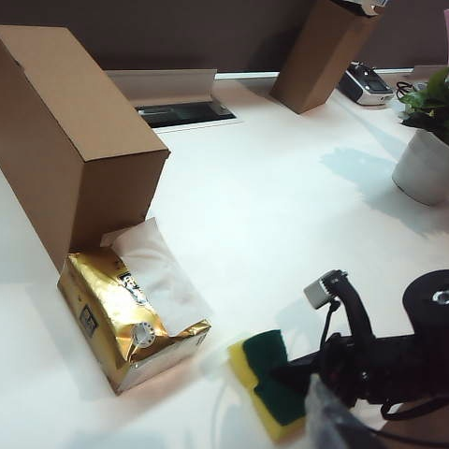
Left/right offset of the brown cardboard box @ column 79, row 159 with respect to the end effector? Report lengths in cm. No need to be exact. Tell me briefly.
8 centimeters left.
In this wrist-cam shot, is the sponge on the left or the right side of the fingers? Tell me briefly.
Hmm, right.
Operator check: the tissue pack @ column 132, row 345 left or right of TCP? Tell me briefly.
From what I can see, left.
Tell me whether the jaws would still fall short of the sponge once pushed 10 centimeters along their axis.
Yes.
gripper pushed 40 centimeters where it points... still short of the tissue pack @ column 132, row 345?
No.
